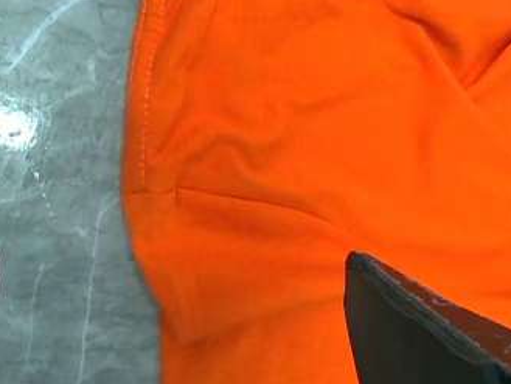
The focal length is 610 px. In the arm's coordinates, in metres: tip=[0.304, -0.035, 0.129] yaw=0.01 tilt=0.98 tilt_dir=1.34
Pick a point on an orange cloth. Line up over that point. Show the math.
Orange cloth: pixel (413, 50)
Going straight down, the gripper lands at: (87, 246)
Error right in the picture ≈ 0.158 m
Error up in the picture ≈ 0.098 m
Picture right, in the arm's axes = (cos(yaw), sin(yaw)) = (cos(0.01), sin(0.01)) = (1.000, 0.010)
Picture up, in the arm's axes = (-sin(yaw), cos(yaw)) = (-0.010, 1.000)
Move = error right × picture right + error up × picture up = 0.158 × (1.000, 0.010) + 0.098 × (-0.010, 1.000) = (0.157, 0.100) m
Goal = tip + move = (0.304, -0.035) + (0.157, 0.100) = (0.461, 0.065) m
Length of the move = √(0.157² + 0.100²) = 0.186 m
Already lined up (within 0.02 m)? 0.186 ≥ 0.02, so no
